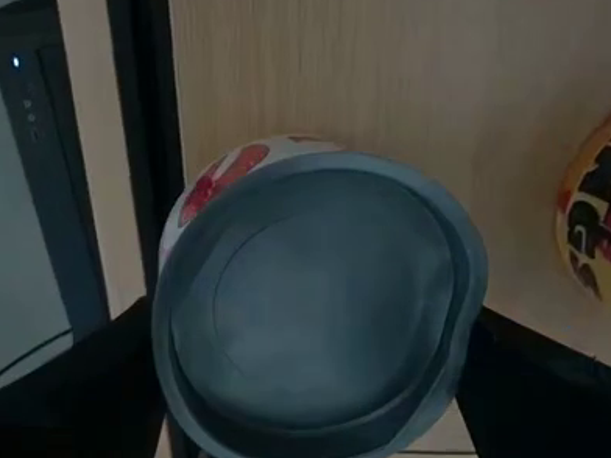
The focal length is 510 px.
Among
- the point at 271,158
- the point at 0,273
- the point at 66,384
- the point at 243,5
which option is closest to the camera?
the point at 66,384

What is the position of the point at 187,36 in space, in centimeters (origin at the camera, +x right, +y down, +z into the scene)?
(-2.7, -4.3, 11.2)

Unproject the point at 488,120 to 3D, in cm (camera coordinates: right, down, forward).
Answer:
(4.2, -2.5, 11.9)

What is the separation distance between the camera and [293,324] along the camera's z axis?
0.096 m

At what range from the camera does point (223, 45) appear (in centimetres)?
11.3

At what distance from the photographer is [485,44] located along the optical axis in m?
0.113

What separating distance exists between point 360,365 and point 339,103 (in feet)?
0.192

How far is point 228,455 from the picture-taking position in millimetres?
91

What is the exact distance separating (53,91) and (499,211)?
458 millimetres

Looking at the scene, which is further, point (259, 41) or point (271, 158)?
point (259, 41)

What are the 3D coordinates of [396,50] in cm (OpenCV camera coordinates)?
(2.0, -3.9, 11.4)

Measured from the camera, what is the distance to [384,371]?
3.91 inches

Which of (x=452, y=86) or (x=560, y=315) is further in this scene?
(x=560, y=315)

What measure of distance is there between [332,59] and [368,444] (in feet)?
0.267

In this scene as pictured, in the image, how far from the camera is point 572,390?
69mm

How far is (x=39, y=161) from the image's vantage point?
0.493m

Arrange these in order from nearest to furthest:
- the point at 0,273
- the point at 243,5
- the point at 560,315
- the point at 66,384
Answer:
1. the point at 66,384
2. the point at 243,5
3. the point at 560,315
4. the point at 0,273

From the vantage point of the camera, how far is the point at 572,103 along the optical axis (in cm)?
11.8

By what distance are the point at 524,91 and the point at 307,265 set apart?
66 mm

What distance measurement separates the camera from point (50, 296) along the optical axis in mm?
1102

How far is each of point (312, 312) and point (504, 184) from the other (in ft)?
0.198

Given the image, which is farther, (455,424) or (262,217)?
(455,424)

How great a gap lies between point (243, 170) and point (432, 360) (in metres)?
0.051
